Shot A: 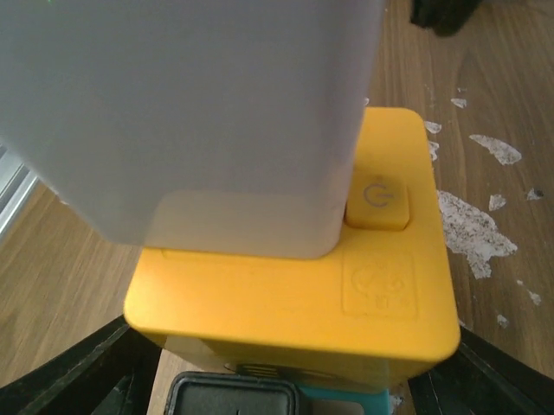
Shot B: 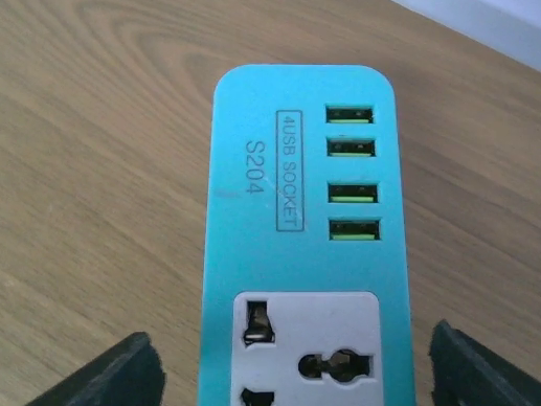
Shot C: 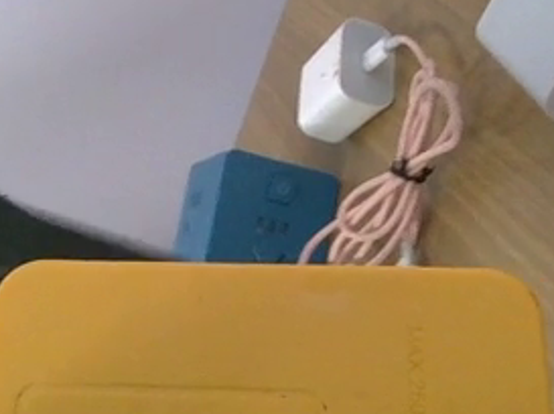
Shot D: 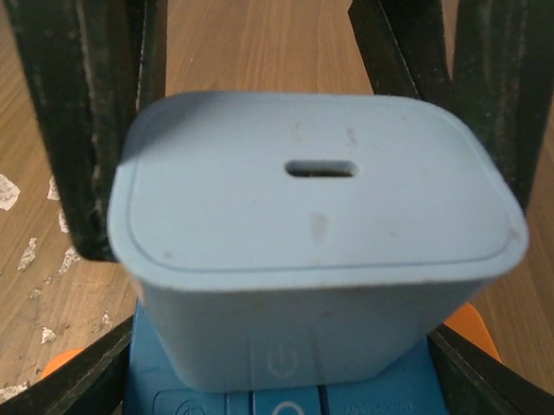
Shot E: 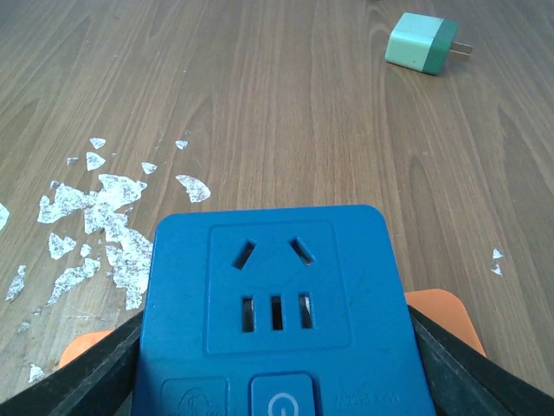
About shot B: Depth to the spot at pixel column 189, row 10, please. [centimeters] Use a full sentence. By my estimate, the spot at pixel column 189, row 10 is 15.6 centimetres from the camera.
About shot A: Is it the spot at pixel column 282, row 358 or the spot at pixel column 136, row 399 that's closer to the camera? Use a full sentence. Of the spot at pixel column 282, row 358 and the spot at pixel column 136, row 399, the lower depth value goes to the spot at pixel column 282, row 358.
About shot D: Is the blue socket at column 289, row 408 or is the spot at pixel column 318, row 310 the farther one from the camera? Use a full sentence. Between the blue socket at column 289, row 408 and the spot at pixel column 318, row 310, the one lying at greater depth is the blue socket at column 289, row 408.
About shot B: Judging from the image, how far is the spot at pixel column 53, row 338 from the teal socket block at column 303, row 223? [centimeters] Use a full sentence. In the real scene, the spot at pixel column 53, row 338 and the teal socket block at column 303, row 223 are separated by 8.5 centimetres, point to point.
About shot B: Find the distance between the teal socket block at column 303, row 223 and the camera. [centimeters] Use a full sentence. The photo places the teal socket block at column 303, row 223 at a depth of 9.9 centimetres.
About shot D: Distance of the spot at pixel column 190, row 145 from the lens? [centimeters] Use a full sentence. The depth at the spot at pixel column 190, row 145 is 4.0 centimetres.
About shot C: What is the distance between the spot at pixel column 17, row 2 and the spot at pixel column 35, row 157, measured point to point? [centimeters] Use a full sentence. Taking depth into account, the spot at pixel column 17, row 2 and the spot at pixel column 35, row 157 are 11.4 centimetres apart.
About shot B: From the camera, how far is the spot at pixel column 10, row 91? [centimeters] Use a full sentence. The camera is separated from the spot at pixel column 10, row 91 by 14.8 centimetres.
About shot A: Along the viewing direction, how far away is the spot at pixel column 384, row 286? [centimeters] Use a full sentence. By my estimate, the spot at pixel column 384, row 286 is 6.1 centimetres from the camera.
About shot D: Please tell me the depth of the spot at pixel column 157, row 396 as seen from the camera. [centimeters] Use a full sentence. The spot at pixel column 157, row 396 has a depth from the camera of 6.5 centimetres.
